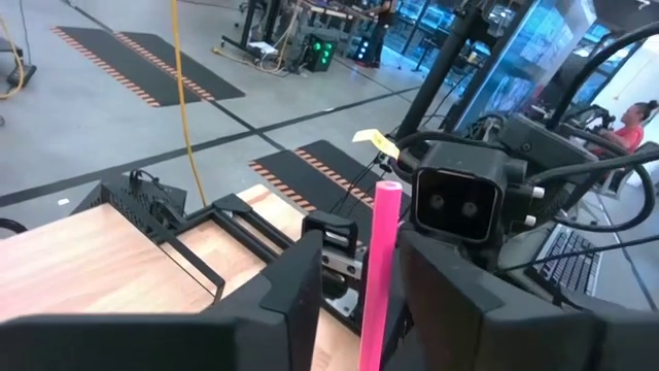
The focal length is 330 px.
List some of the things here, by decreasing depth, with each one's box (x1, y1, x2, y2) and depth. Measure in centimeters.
- black computer tower: [304, 34, 337, 72]; 459.6 cm
- black floor mat: [119, 32, 245, 100]; 325.6 cm
- black floor mat: [54, 27, 201, 106]; 280.9 cm
- black floor mat: [251, 141, 380, 243]; 259.1 cm

